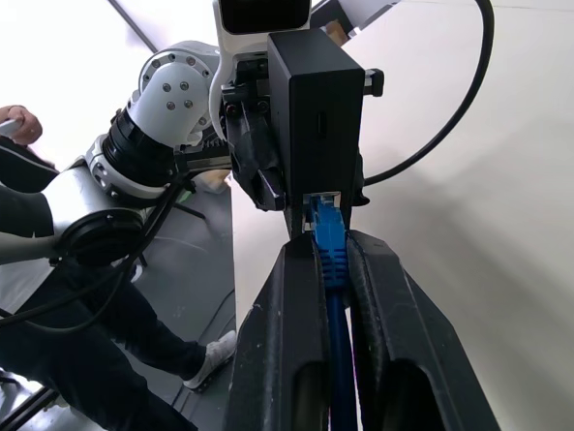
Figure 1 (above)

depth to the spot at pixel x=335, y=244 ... 89 mm.
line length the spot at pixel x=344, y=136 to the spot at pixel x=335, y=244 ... 32 mm.
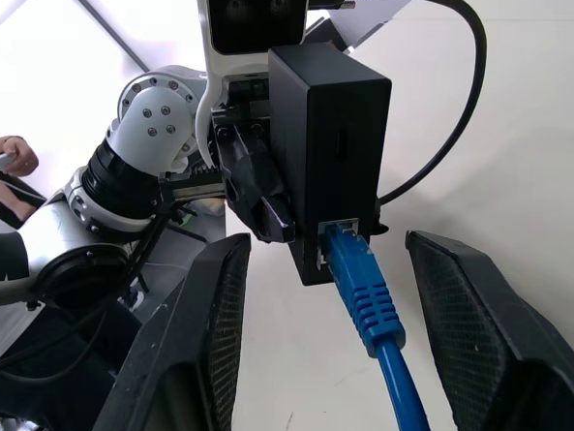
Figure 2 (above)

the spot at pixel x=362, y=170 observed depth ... 105 mm.
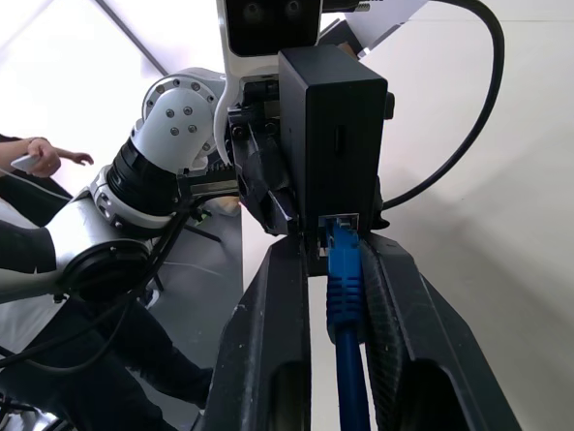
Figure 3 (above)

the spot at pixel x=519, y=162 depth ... 260 mm.
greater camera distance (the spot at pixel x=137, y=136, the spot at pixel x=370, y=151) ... The spot at pixel x=137, y=136.
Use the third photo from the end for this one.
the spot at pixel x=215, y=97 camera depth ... 187 mm.
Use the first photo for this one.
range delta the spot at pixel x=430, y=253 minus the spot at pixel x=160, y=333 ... -745 mm.
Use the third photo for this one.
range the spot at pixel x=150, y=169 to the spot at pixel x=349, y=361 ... 221 mm.
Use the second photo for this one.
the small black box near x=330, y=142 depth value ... 98 mm.
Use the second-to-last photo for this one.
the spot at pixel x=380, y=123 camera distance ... 99 mm.
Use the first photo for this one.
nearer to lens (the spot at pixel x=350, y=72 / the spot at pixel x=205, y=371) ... The spot at pixel x=350, y=72.
